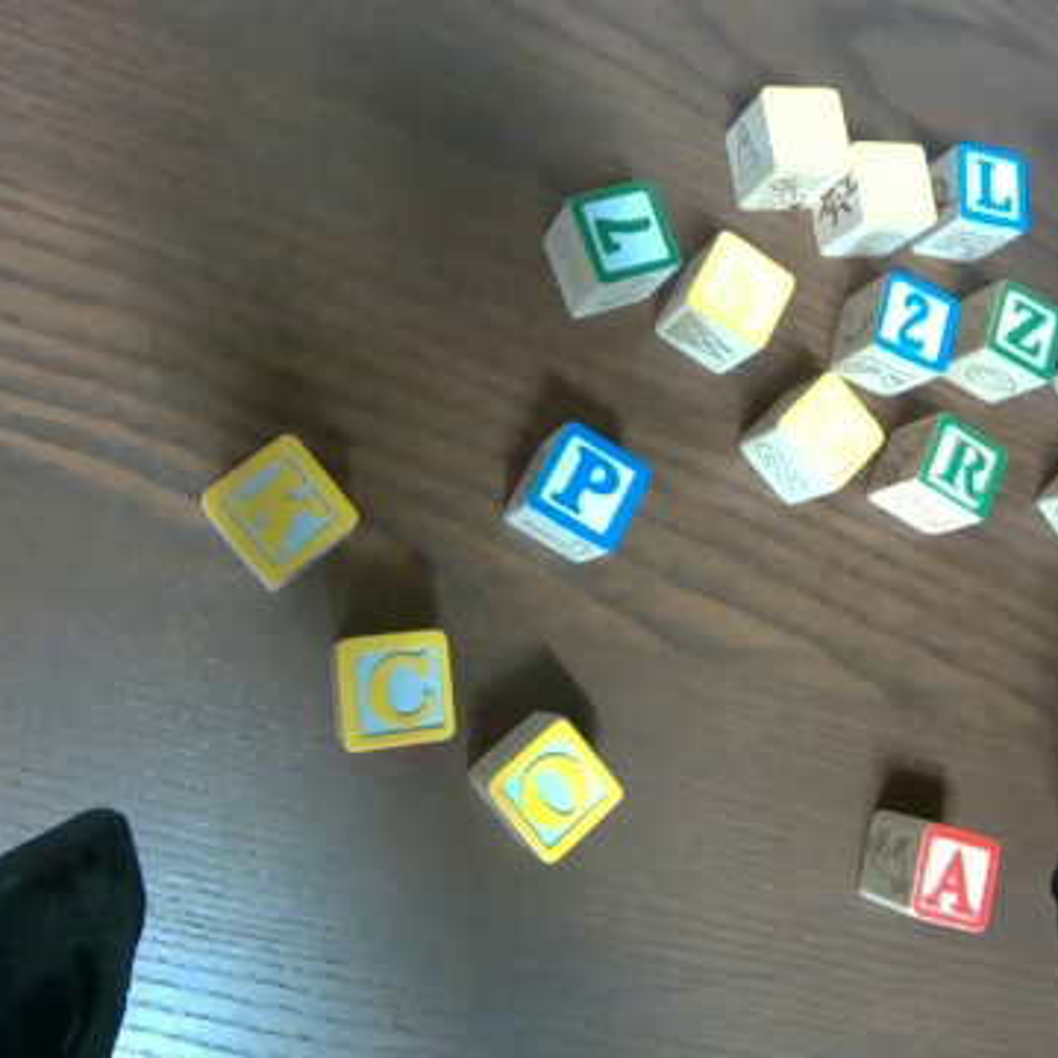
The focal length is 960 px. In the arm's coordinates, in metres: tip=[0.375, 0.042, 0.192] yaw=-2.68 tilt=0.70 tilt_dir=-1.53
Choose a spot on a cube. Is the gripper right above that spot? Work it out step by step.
Cube: at (280, 512)
Spot straight below the gripper: (379, 757)
Gap right in the picture ≈ -0.029 m
Gap up in the picture ≈ 0.063 m
Picture right, in the arm's axes = (cos(yaw), sin(yaw)) = (cos(-2.68), sin(-2.68)) = (-0.895, -0.445)
Picture up, in the arm's axes = (-sin(yaw), cos(yaw)) = (0.445, -0.895)
Move = gap right × picture right + gap up × picture up = -0.029 × (-0.895, -0.445) + 0.063 × (0.445, -0.895) = (0.054, -0.043) m
New position = tip + move = (0.375, 0.042) + (0.054, -0.043) = (0.429, -0.001) m
Distance to move = √(0.054² + (-0.043)²) = 0.069 m
Lined up (within 0.02 m)? 0.069 ≥ 0.02, so no
